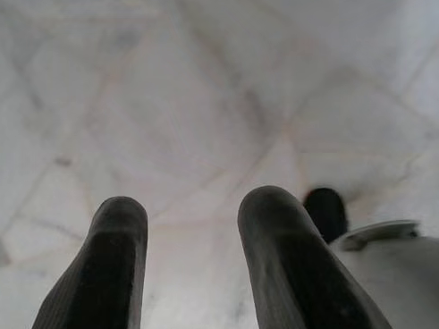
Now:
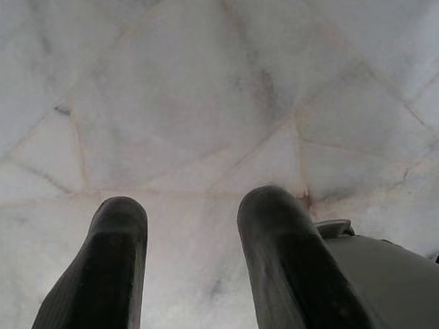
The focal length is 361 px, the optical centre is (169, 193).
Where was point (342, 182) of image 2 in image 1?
[346, 186]
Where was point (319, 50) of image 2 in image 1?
[300, 61]
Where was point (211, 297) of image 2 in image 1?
[236, 319]
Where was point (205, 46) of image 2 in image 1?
[187, 76]
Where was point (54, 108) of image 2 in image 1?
[54, 161]
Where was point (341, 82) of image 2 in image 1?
[327, 88]
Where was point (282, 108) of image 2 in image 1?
[274, 124]
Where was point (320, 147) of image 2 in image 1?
[318, 156]
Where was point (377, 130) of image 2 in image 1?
[372, 129]
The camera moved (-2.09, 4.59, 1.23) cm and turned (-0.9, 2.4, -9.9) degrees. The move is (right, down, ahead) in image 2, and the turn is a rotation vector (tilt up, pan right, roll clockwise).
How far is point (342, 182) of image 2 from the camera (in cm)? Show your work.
In image 1: (346, 186)
Lens distortion: small
With the camera's turn undone = (346, 186) rotated by (0.9, -2.4, 9.9) degrees = (327, 209)
Shift in y = 209 - 182 = 27 px
Pixels from centre = 209 - 193 = 16 px
Depth = (focal length * move down - pixels from centre * move ahead) / shift = (361 * 4.59 - 16 * 1.23) / 27 = (1656.99 - 19.68) / 27 = 1637.31 / 27 = 60.6 cm
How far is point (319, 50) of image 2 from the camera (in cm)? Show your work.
In image 1: (300, 61)
Lens distortion: small
With the camera's turn undone = (300, 61) rotated by (0.9, -2.4, 9.9) degrees = (305, 80)
Shift in y = 80 - 50 = 30 px
Pixels from centre = 80 - 193 = -113 px
Depth = (focal length * move down - pixels from centre * move ahead) / shift = (361 * 4.59 - (-113) * 1.23) / 30 = (1656.99 - (-138.99)) / 30 = 1795.98 / 30 = 59.9 cm
